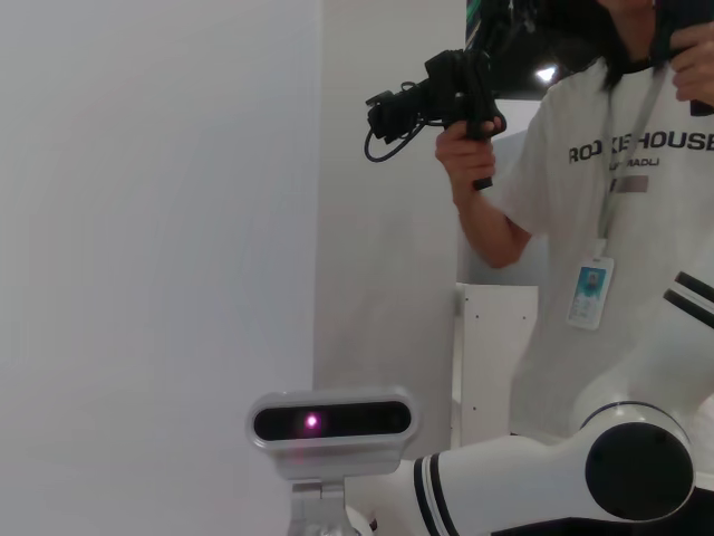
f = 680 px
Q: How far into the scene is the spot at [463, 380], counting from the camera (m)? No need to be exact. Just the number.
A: 1.82
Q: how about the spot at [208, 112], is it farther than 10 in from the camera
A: yes
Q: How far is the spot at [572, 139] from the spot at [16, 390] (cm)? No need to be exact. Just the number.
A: 84
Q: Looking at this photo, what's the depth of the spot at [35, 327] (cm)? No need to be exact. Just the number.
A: 75
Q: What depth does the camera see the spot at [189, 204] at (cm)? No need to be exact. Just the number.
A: 78
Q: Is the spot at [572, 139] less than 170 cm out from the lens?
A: yes
